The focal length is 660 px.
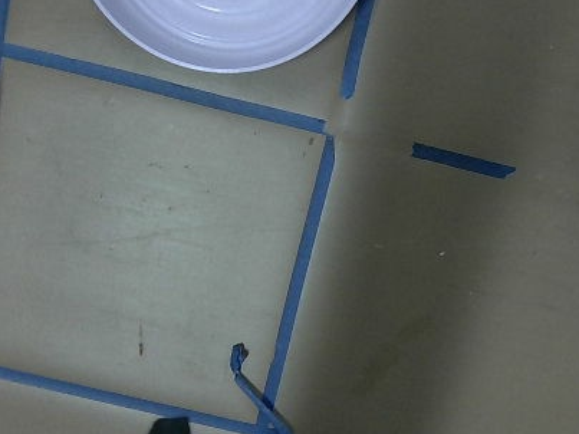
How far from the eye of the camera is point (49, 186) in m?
0.49

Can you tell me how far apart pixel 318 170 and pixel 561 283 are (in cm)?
19.6

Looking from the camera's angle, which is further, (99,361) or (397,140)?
(99,361)

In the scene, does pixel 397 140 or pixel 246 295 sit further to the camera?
pixel 246 295

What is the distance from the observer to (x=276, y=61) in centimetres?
42.8

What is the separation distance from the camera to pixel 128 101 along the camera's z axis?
18.54 inches

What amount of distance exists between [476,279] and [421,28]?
0.606 ft

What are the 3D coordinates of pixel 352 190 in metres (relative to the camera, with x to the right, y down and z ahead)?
(0.045, -0.019, 0.472)

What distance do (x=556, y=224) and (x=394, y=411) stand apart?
0.613ft

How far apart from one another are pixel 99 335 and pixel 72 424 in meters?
0.08

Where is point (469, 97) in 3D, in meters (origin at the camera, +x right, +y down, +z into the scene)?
(0.124, -0.083, 0.447)

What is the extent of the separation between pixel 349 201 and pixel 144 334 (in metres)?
0.18

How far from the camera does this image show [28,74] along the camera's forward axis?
47.3cm

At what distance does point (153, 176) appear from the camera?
48.3 cm

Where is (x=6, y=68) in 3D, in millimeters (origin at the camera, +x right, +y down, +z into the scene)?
(-195, -103, 473)

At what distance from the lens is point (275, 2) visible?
43.6 cm

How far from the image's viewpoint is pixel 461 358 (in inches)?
19.51

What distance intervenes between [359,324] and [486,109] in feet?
0.59

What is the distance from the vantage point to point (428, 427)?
51.2 cm

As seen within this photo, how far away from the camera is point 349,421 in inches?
20.34

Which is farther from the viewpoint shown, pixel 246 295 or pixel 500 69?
pixel 246 295
